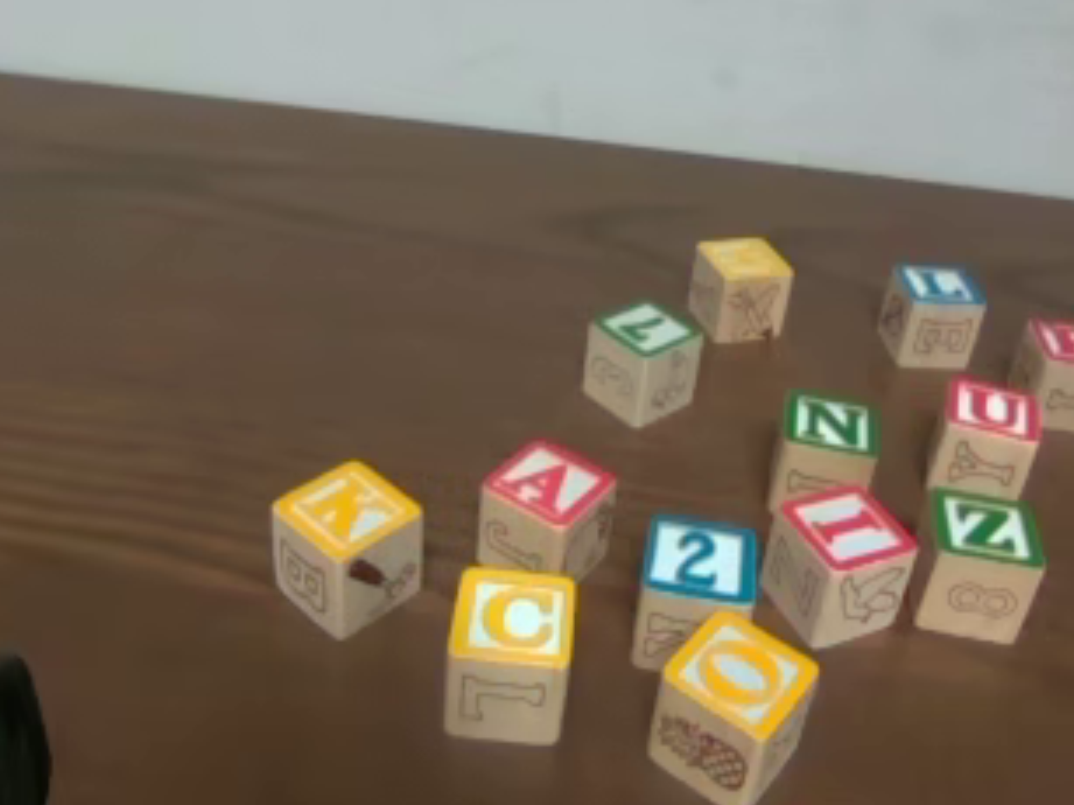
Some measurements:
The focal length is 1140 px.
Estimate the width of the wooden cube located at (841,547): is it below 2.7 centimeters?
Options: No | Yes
No

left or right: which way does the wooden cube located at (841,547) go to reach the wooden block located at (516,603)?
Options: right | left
left

